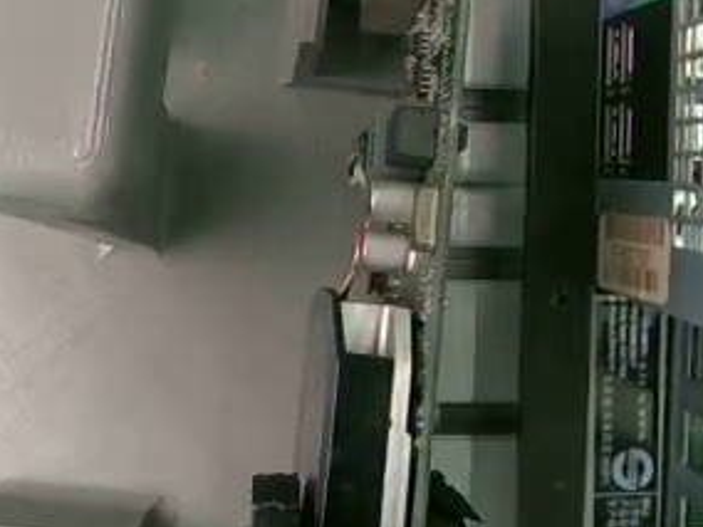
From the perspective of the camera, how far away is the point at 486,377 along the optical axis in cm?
25.1

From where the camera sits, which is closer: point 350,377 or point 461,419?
point 350,377

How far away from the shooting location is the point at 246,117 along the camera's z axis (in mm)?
233

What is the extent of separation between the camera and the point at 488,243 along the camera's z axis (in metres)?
0.25

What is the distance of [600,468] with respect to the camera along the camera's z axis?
0.24 meters

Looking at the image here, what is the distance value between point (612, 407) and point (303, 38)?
114 millimetres

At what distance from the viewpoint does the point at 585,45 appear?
22.8 cm

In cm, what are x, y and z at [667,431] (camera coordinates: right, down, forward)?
(7.6, 4.0, 24.0)

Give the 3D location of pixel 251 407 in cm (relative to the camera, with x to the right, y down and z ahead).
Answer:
(-2.5, 3.5, 23.9)

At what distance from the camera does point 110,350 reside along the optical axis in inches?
9.24

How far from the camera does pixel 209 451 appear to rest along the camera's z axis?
239 millimetres

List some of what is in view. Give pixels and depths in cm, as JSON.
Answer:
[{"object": "gpu", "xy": [394, 196], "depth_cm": 14.4}]

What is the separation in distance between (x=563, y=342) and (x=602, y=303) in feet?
0.04

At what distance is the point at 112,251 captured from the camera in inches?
9.13

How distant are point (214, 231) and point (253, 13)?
0.05 metres
